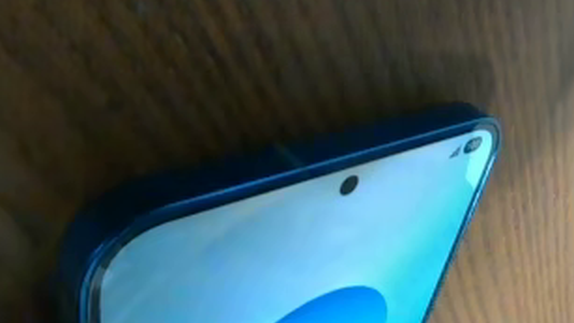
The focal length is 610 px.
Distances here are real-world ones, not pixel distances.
Straight-line distance, the spot at pixel (253,157) to the spot at pixel (122,264)?
approx 2.4 centimeters
how far away is the spot at pixel (122,264) from the camera in this shot
Maybe 7.6 centimeters.
what is distance of the spot at pixel (253,157) to the camera
It's roughly 8.9 centimeters from the lens.
Does the gap between the lens and the spot at pixel (571,195) exceed 6 centimeters? Reply YES or NO.
YES
Where along the depth axis is the spot at pixel (430,88), counting from the camera?
Somewhere near 10.3 centimeters.
Kindly provide the distance between the spot at pixel (537,217) and the spot at pixel (258,88).
Close to 9.5 centimeters.
